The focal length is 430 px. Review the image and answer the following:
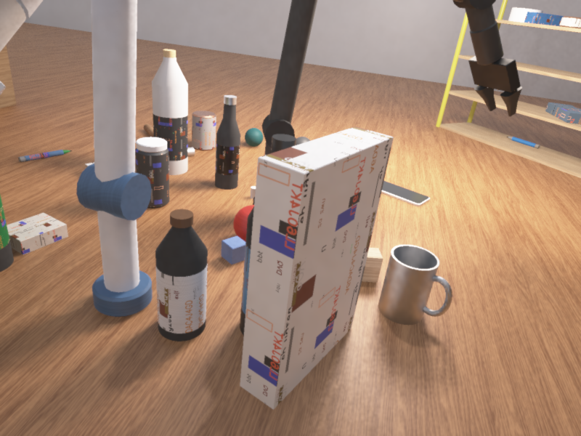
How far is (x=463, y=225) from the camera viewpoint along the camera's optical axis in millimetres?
1082

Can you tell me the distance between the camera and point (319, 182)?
428 mm

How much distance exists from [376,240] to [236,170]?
401 mm

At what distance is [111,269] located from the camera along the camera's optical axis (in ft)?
2.082

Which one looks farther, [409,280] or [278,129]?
[278,129]

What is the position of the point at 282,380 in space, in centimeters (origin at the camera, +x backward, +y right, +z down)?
(-52.7, -1.0, 19.7)

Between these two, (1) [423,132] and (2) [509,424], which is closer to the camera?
(2) [509,424]

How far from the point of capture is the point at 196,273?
1.914ft

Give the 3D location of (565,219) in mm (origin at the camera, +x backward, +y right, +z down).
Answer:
(-1192, 755, 3)

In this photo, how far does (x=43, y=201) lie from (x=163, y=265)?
545 millimetres

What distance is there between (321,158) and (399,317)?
377 mm

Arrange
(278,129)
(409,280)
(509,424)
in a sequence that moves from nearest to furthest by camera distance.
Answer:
(509,424), (409,280), (278,129)

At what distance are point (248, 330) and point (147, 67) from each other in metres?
2.463

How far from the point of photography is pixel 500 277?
880mm

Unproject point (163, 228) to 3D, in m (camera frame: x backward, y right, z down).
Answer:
(-0.906, -0.266, 0.022)

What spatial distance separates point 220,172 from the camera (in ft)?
3.614

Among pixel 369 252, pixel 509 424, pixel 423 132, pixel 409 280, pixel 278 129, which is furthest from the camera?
pixel 423 132

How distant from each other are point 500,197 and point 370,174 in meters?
0.921

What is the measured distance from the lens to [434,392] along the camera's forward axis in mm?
591

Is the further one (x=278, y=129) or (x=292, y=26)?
(x=278, y=129)

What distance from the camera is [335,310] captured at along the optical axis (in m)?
0.597

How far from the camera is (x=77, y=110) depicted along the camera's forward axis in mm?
1614

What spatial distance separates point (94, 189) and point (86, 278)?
22.4 centimetres
